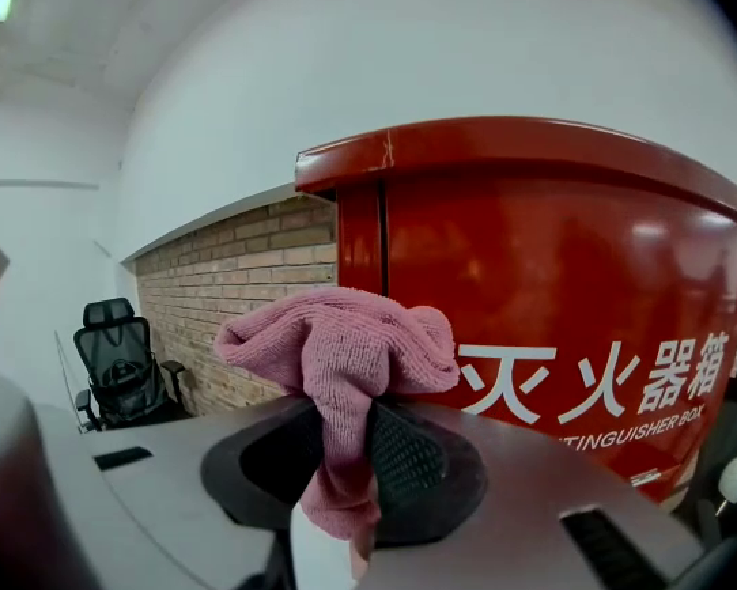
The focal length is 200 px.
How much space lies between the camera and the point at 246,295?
0.701 meters

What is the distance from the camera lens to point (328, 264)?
58.6 centimetres

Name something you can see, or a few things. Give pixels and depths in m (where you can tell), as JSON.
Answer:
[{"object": "cloth", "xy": [340, 348], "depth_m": 0.072}, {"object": "box", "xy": [556, 275]}]

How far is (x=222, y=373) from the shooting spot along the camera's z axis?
32.69 inches

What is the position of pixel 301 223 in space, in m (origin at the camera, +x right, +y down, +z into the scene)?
(-0.206, -0.221, 0.593)

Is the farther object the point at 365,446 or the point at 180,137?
the point at 180,137

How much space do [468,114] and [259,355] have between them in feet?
1.669

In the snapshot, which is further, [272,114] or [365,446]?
[272,114]

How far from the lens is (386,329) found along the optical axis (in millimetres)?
75

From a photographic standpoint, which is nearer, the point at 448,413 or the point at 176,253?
the point at 448,413

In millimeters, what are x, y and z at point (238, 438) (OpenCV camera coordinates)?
(-40, 46, 50)

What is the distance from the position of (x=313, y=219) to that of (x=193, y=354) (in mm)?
1033

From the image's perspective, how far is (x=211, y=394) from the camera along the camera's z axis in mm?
906

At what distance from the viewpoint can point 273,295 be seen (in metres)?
0.661

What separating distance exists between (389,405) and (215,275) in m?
0.949

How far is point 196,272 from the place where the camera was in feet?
2.606

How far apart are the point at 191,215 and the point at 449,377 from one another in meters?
0.882

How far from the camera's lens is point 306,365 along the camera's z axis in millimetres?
76
